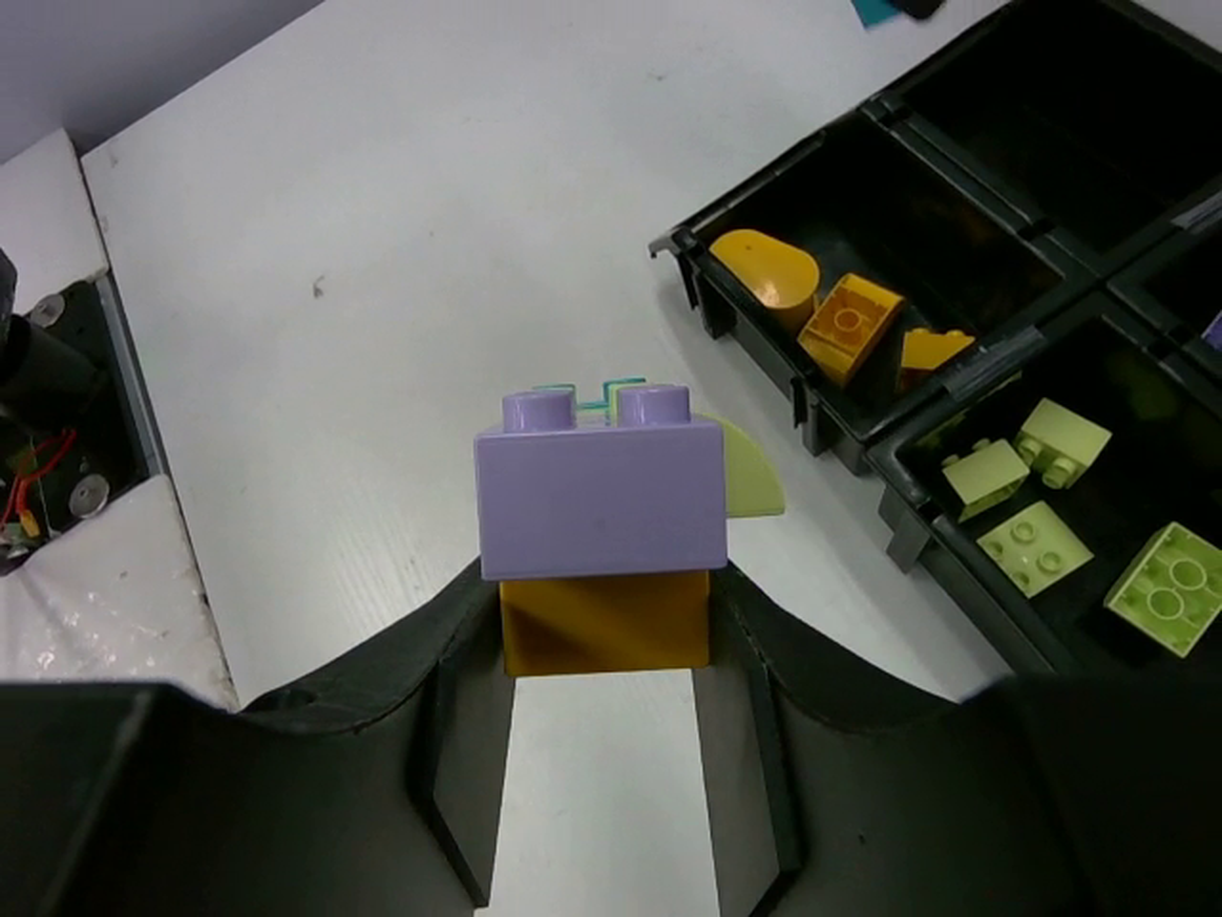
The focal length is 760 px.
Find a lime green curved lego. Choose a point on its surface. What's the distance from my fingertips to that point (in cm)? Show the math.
Where the fingertips would meet: pixel (604, 561), depth ≈ 14.9 cm
Lime green curved lego: pixel (1169, 593), depth ≈ 30.4 cm
Forward = object depth − fingertip depth = 30.4 − 14.9 = 15.5 cm
Right of the fingertips ≈ 23.1 cm
Down from the fingertips ≈ 3.6 cm
Distance = √(forward² + right² + down²) = √(15.5² + 23.1² + 3.6²) = 28.1 cm
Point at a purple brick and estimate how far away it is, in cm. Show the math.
Pixel: (596, 497)
Opposite edges: (479, 487), (725, 475)
Size in pixels = √((725 − 479)² + (487 − 475)²) = 246 px
True size ≈ 3.2 cm
Distance = focal length × true size ÷ size in pixels = 760 × 3.2 ÷ 246 = 9.9 cm
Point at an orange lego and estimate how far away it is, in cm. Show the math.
Pixel: (579, 625)
Opposite edges: (502, 629), (706, 619)
Size in pixels = √((706 − 502)² + (629 − 619)²) = 204 px
True size ≈ 3.1 cm
Distance = focal length × true size ÷ size in pixels = 760 × 3.1 ÷ 204 = 11.5 cm
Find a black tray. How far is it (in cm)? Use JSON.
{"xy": [1100, 363], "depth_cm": 31.4}
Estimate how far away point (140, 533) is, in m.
0.469
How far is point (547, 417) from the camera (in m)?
0.099
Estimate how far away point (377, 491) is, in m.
0.440
